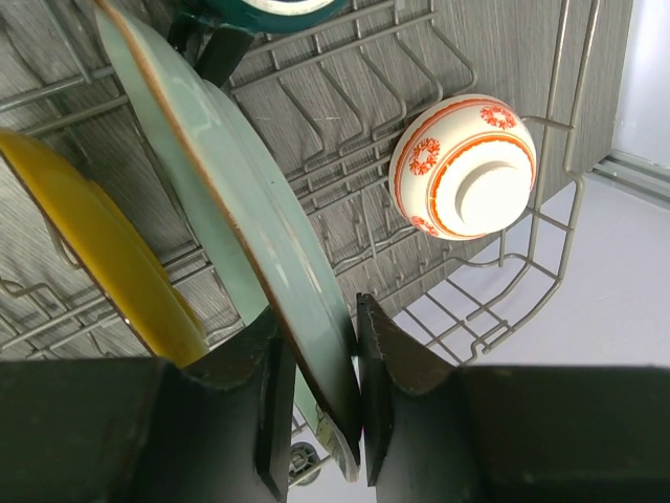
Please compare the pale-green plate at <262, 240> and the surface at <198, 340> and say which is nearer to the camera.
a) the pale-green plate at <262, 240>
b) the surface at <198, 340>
a) the pale-green plate at <262, 240>
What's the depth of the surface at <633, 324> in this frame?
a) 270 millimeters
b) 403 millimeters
b) 403 millimeters
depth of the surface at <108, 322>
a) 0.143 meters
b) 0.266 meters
b) 0.266 meters
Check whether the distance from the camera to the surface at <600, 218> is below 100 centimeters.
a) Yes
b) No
a) Yes
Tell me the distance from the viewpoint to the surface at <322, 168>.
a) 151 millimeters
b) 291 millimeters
b) 291 millimeters
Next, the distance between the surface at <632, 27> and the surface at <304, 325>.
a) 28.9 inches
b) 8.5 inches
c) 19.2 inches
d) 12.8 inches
c) 19.2 inches
